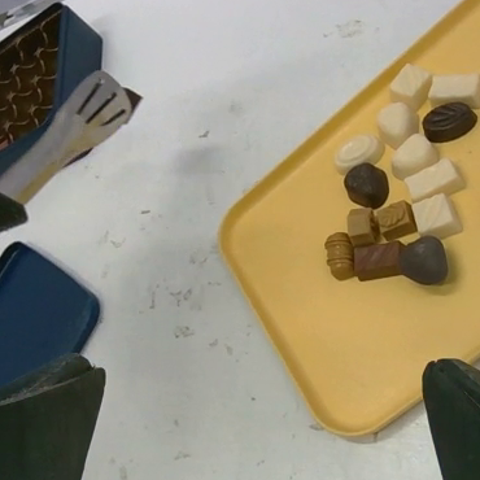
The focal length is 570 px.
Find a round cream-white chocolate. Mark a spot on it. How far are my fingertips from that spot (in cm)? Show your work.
Where the fingertips would meet: pixel (259, 365), depth ≈ 14.9 cm
Round cream-white chocolate: pixel (361, 151), depth ≈ 41.5 cm
Ahead = object depth - fingertip depth = 41.5 - 14.9 = 26.6 cm
Right of the fingertips ≈ 7.0 cm
Down from the fingertips ≈ -12.5 cm
Distance = sqrt(ahead^2 + right^2 + down^2) = sqrt(26.6^2 + 7.0^2 + (-12.5)^2) = 30.2 cm
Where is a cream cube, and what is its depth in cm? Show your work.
Location: (433, 212)
Edge pixels: (429, 197), (443, 238)
Size in the image = sqrt((443 - 429)^2 + (238 - 197)^2) = 43 px
True size ≈ 2.8 cm
Distance from the camera = focal length * true size / size in the image = 570 * 2.8 / 43 = 37.1 cm
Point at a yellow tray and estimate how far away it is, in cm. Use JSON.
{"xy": [357, 332], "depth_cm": 38.5}
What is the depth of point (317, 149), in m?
0.452
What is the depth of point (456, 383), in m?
0.127
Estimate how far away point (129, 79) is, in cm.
62.5
